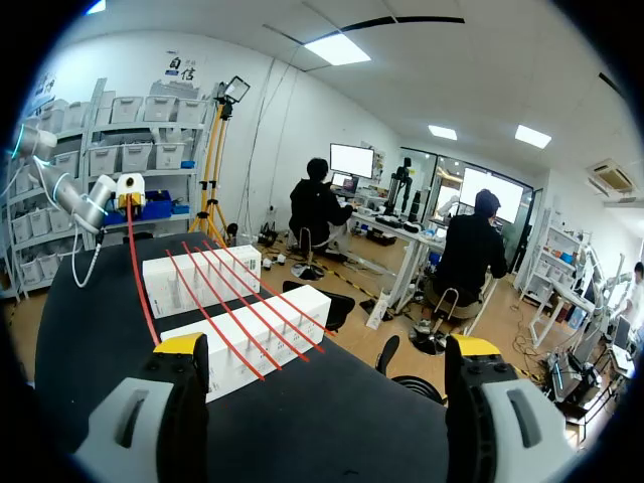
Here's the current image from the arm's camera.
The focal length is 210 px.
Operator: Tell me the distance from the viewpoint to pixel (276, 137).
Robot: 2.61 m.
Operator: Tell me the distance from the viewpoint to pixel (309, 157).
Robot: 3.21 m.
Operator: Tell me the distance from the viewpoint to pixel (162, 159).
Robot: 1.25 m.
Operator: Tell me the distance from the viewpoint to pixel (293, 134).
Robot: 2.79 m.
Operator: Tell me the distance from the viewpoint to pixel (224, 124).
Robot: 1.75 m.
